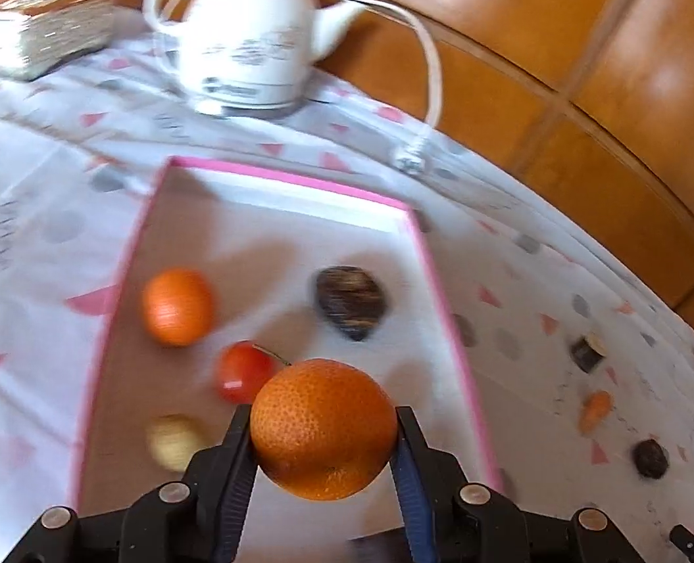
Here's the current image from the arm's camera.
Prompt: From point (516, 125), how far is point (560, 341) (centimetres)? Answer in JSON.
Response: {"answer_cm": 28.3}

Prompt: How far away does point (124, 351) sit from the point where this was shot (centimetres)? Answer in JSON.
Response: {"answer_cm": 17.5}

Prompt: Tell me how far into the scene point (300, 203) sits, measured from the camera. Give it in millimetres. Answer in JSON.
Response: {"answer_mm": 299}

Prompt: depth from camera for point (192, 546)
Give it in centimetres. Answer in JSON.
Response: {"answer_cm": 5.7}

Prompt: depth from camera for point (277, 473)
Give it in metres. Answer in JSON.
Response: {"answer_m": 0.089}

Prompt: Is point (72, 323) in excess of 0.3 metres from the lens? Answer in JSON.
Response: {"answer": false}

